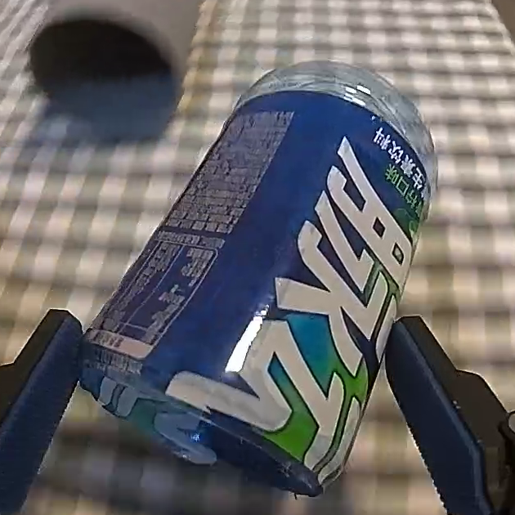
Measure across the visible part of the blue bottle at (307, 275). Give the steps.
Actual size ~ 5.8 cm
Endpoints: (164, 221), (397, 310)
Size in pixels = sqrt((397 - 164)**2 + (310 - 221)**2) = 249 px
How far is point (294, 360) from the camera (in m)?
0.09
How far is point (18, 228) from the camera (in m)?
0.20
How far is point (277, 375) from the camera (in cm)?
8.7
